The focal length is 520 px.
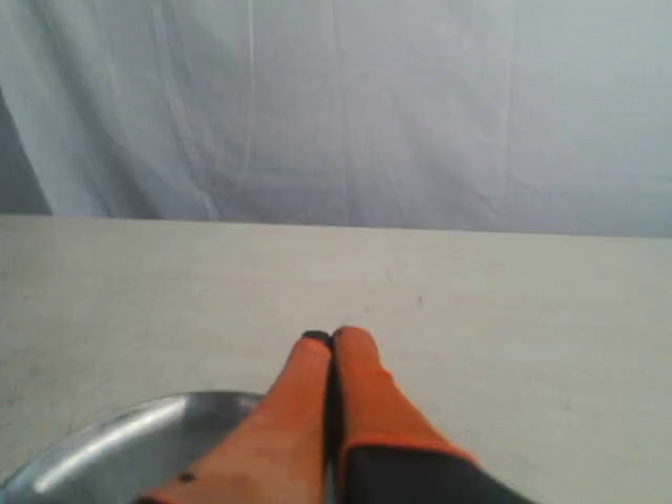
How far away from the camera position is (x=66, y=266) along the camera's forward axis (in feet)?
2.23

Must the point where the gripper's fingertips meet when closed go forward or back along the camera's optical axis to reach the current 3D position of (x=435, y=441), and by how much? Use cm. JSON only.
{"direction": "back", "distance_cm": 4.6}

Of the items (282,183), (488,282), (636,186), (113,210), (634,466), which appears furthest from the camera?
(113,210)

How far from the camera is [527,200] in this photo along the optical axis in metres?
0.73

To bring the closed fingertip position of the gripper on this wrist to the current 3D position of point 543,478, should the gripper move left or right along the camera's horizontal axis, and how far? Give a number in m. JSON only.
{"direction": "right", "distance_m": 0.132}

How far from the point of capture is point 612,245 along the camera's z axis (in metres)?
0.60

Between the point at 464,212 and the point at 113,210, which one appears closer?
the point at 464,212

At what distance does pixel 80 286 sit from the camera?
0.63 metres

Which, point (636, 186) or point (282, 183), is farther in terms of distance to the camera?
point (282, 183)

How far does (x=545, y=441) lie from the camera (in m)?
0.36

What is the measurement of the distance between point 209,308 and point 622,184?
0.55m

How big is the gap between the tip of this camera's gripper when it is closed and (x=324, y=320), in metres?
0.39

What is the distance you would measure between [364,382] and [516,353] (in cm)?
38.9

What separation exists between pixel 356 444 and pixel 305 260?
22.01 inches

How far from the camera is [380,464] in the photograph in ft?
0.22

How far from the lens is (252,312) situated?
53.6cm

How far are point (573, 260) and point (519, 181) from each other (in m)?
0.17

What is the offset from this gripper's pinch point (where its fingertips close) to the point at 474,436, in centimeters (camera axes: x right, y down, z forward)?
(9.8, 11.3, 24.4)

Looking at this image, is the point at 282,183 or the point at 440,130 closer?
the point at 440,130

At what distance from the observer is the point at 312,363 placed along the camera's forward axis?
9.6 centimetres

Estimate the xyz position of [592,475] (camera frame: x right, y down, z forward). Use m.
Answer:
(0.162, 0.154, 0.329)

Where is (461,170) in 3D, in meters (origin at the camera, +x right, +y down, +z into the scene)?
(0.179, -0.083, 0.729)

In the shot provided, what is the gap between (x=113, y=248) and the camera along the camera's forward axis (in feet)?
2.36

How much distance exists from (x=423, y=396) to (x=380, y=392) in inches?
13.30

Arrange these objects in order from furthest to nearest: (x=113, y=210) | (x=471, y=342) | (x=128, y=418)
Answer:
(x=113, y=210), (x=471, y=342), (x=128, y=418)

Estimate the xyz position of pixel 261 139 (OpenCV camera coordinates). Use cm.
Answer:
(-11.0, -13.7, 78.2)

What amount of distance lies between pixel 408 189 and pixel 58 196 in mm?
629
